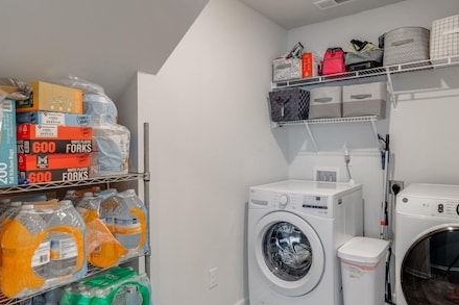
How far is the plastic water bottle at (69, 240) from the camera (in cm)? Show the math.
Opposite edges: (65, 200), (68, 274)
Real span ≈ 28.9 cm
Span in pixels = sqrt((68 - 65)^2 + (274 - 200)^2) = 74 px
Focal length ≈ 330 px
Distance from the camera = focal length * real span / span in pixels = 330 * 28.9 / 74 = 128.9 cm
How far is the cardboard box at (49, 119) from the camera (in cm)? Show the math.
Opposite edges: (16, 117), (91, 120)
Real span ≈ 29.7 cm
Span in pixels = sqrt((91 - 16)^2 + (120 - 117)^2) = 75 px
Distance from the camera = focal length * real span / span in pixels = 330 * 29.7 / 75 = 130.7 cm
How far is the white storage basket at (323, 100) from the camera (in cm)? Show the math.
Opposite edges: (309, 102), (342, 102)
Real span ≈ 26.2 cm
Span in pixels = 342 - 309 = 33 px
Distance from the camera = focal length * real span / span in pixels = 330 * 26.2 / 33 = 262.0 cm
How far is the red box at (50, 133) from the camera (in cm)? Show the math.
Opposite edges: (16, 131), (92, 131)
Real span ≈ 30.1 cm
Span in pixels = 92 - 16 = 76 px
Distance from the camera = focal length * real span / span in pixels = 330 * 30.1 / 76 = 130.7 cm
